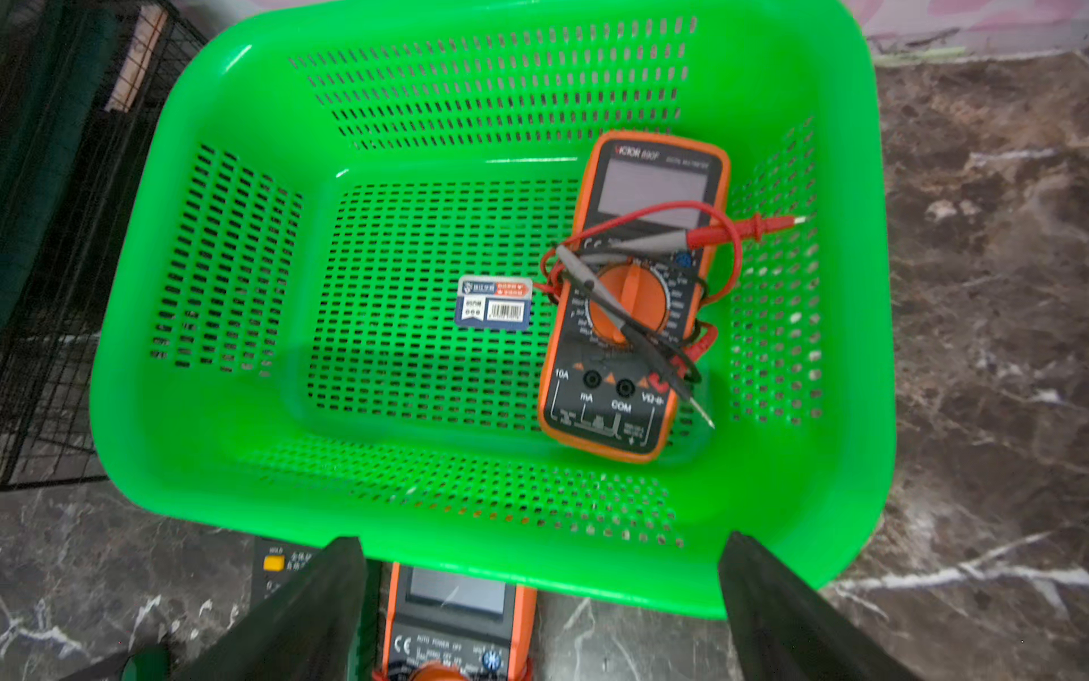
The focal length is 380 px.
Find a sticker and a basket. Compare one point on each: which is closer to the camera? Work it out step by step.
Sticker: pixel (494, 302), depth ≈ 26.8 cm
Basket: pixel (194, 461), depth ≈ 20.8 cm
Depths: 20.8 < 26.8
Closer to the camera: basket
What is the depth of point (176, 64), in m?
0.27
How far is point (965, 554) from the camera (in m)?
0.20
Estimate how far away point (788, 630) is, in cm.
6.9
